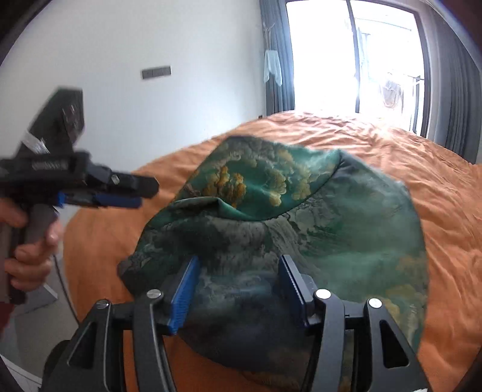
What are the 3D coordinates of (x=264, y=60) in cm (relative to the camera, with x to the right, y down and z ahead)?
(30.6, -184.0, 175.6)

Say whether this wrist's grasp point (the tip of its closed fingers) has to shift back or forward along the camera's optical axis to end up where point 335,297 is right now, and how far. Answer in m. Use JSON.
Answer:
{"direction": "back", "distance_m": 0.062}

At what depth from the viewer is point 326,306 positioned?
0.208 ft

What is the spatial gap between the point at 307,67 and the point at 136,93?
6.979 feet

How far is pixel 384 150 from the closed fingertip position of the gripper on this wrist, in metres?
0.634

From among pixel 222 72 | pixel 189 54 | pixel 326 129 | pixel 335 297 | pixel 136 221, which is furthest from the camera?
pixel 222 72

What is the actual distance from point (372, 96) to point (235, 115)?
1888 millimetres

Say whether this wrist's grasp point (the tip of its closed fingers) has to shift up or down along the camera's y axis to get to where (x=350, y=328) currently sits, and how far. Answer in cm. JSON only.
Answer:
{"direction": "down", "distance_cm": 1.8}

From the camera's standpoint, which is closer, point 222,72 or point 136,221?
point 136,221

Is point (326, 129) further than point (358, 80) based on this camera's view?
No

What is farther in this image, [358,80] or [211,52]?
[358,80]

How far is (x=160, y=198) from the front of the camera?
0.304m

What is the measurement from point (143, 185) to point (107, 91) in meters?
1.385

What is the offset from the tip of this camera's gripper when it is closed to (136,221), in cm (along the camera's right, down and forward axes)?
(-16.0, -1.5, 12.6)

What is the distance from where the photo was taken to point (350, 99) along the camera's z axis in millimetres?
1776

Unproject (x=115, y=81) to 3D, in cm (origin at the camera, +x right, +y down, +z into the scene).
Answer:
(-87.4, -89.1, 85.1)

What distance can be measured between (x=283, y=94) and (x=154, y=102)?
1634 mm

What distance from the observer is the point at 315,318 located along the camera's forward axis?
6.2cm

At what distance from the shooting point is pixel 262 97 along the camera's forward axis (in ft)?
6.921

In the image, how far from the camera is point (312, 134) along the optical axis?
0.572 m

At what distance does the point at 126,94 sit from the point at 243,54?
1369 mm

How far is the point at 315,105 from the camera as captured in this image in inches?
84.15

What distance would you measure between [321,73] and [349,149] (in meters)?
2.230

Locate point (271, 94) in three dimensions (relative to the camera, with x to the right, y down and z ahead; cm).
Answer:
(41.5, -147.2, 205.5)

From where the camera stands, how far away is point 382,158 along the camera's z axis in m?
0.418

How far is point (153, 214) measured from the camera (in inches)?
10.56

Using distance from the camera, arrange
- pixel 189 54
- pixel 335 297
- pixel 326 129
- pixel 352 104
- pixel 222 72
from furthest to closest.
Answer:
pixel 352 104, pixel 222 72, pixel 189 54, pixel 326 129, pixel 335 297
